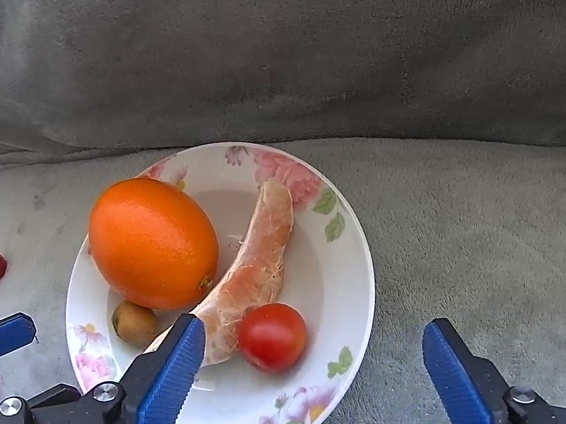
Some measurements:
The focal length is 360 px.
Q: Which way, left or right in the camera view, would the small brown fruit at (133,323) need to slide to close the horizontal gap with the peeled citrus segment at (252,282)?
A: right
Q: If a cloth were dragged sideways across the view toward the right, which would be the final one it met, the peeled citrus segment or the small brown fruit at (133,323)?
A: the peeled citrus segment
